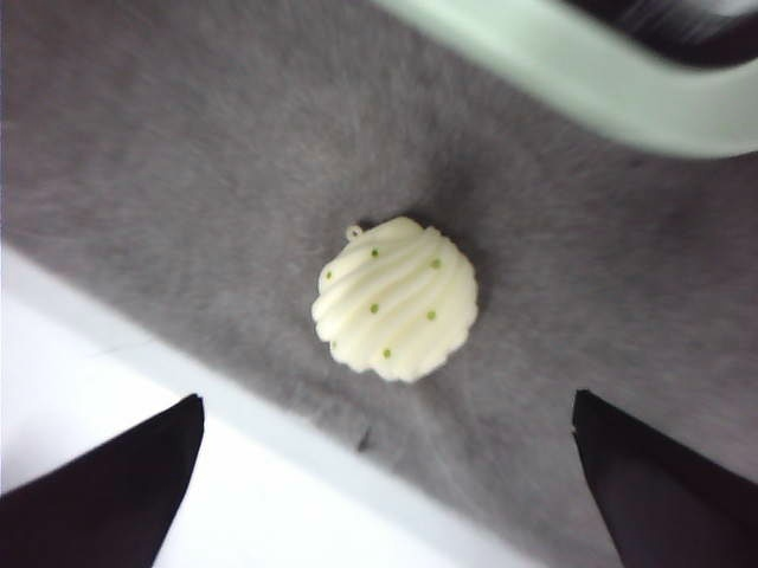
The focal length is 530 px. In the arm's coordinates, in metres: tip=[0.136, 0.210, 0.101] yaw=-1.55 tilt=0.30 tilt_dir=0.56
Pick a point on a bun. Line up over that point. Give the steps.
Bun: pixel (397, 296)
Spot straight below the gripper: (415, 355)
Error right in the picture: about -0.006 m
Error up in the picture: about 0.019 m
Picture right, in the arm's axes = (cos(yaw), sin(yaw)) = (cos(-1.55), sin(-1.55)) = (0.021, -1.000)
Picture up, in the arm's axes = (-sin(yaw), cos(yaw)) = (1.000, 0.021)
Move = error right * picture right + error up * picture up = -0.006 * (0.021, -1.000) + 0.019 * (1.000, 0.021) = (0.019, 0.006) m
New position = tip + move = (0.136, 0.210) + (0.019, 0.006) = (0.155, 0.216) m
Length of the move = sqrt(0.019^2 + 0.006^2) = 0.01992 m
Lined up to begin with (within 0.02 m)? 0.01992 < 0.02, so yes
